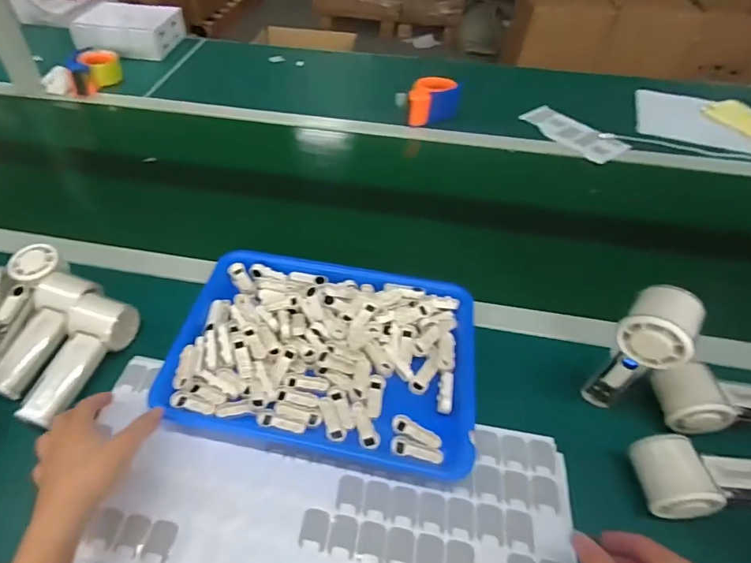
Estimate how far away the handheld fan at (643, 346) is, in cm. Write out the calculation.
Opposite edges: (674, 286), (605, 407)
True size ≈ 14.3 cm
Size in pixels = √((674 - 605)² + (407 - 286)²) = 139 px
Focal length ≈ 450 px
Depth = focal length · true size / size in pixels = 450 · 14.3 / 139 = 46.3 cm
